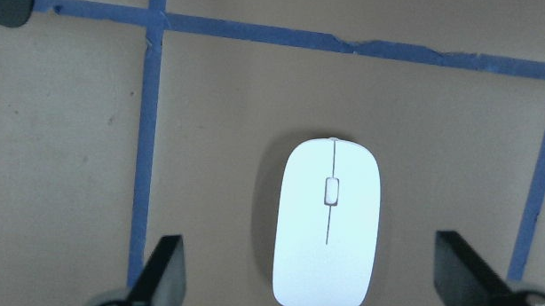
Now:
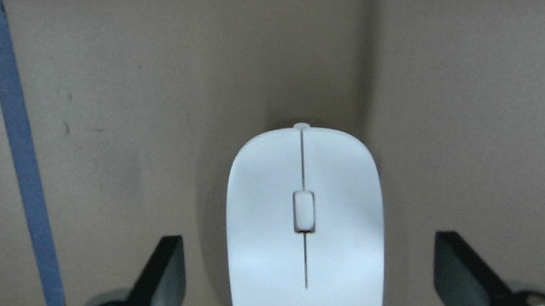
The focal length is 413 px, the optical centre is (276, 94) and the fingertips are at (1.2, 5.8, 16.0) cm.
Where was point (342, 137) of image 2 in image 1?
[360, 148]
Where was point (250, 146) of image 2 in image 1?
[302, 146]
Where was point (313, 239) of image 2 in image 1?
[335, 210]
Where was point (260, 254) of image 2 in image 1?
[300, 215]
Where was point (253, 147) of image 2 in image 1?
[303, 147]
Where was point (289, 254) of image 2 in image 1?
[318, 218]
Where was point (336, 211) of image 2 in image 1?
[352, 194]
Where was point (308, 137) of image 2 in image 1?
[339, 145]
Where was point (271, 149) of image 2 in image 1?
[315, 149]
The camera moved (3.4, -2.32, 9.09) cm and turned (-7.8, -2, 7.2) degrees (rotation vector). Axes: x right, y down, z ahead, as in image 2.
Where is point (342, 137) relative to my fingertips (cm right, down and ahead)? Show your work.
In image 1: (360, 148)
Lens distortion: small
With the camera's turn undone = (360, 148) rotated by (7.8, 2, -7.2) degrees = (377, 80)
Shift in y = 80 − 137 = -57 px
Pixels from centre = 80 − 94 = -14 px
Depth = (focal length × move down − pixels from centre × move ahead) ÷ shift = (413 × (-2.32) − (-14) × 9.09) ÷ (-57) = (-958.16 − (-127.26)) ÷ (-57) = -830.9 ÷ (-57) = 14.6 cm
Right of the camera = (x − centre x) × depth ÷ focal length = (342 − 276) × 14.6 ÷ 413 = 2.3 cm
Down from the camera = (y − centre y) × depth ÷ focal length = (137 − 94) × 14.6 ÷ 413 = 1.5 cm
From the fingertips = (right, down, depth) − fingertips = (2.3, 1.5, 14.6) − (1.2, 5.8, 16.0) = (1.1, -4.3, -1.4) cm
Between the fingers? no
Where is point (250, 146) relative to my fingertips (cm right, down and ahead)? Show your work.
In image 1: (302, 146)
Lens distortion: small
With the camera's turn undone = (302, 146) rotated by (7.8, 2, -7.2) degrees = (319, 85)
Shift in x = 319 − 250 = 69 px
Pixels from centre = 319 − 276 = 43 px
Depth = (focal length × move right − pixels from centre × move ahead) ÷ shift = (413 × 3.4 − 43 × 9.09) ÷ 69 = (1404.2 − 390.87) ÷ 69 = 1013.33 ÷ 69 = 14.7 cm
Right of the camera = (x − centre x) × depth ÷ focal length = (250 − 276) × 14.7 ÷ 413 = -0.9 cm
Down from the camera = (y − centre y) × depth ÷ focal length = (146 − 94) × 14.7 ÷ 413 = 1.9 cm
From the fingertips = (right, down, depth) − fingertips = (-0.9, 1.9, 14.7) − (1.2, 5.8, 16.0) = (-2.1, -3.9, -1.3) cm
Between the fingers? no
